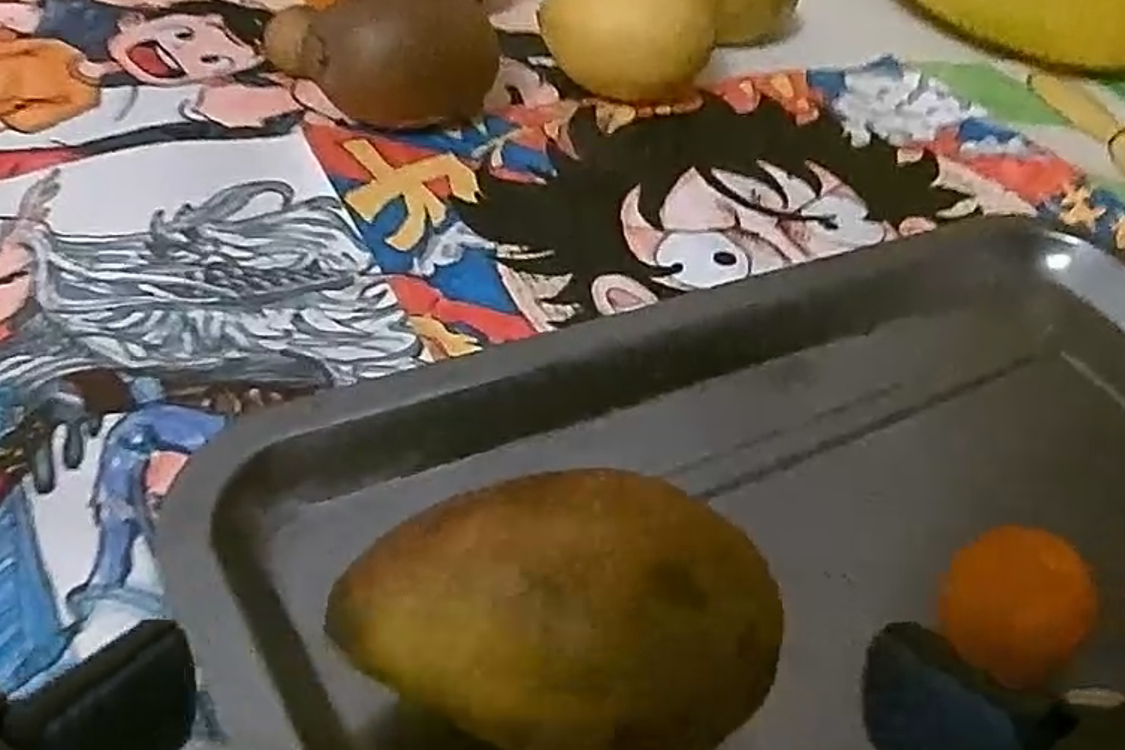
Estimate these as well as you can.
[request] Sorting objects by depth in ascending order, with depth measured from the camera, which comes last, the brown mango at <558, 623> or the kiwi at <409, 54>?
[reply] the kiwi
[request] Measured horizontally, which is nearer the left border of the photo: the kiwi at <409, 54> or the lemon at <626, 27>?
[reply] the kiwi
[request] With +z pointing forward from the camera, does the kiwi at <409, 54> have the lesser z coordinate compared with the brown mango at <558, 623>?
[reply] no
